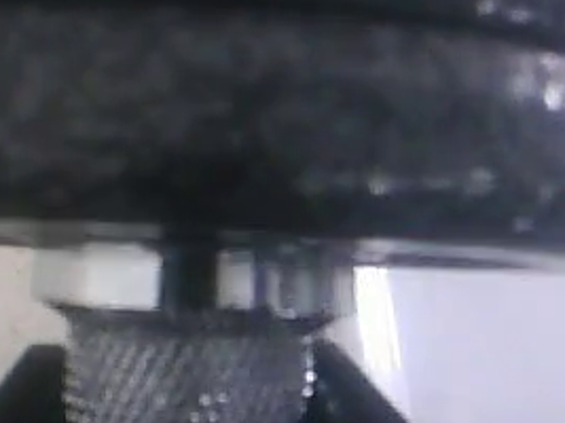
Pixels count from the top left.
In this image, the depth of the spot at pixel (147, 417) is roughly 9 centimeters.
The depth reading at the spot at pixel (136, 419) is 9 centimeters.
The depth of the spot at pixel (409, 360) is 22 centimeters.
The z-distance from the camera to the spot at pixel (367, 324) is 22 centimeters.
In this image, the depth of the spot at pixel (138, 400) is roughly 9 centimeters.
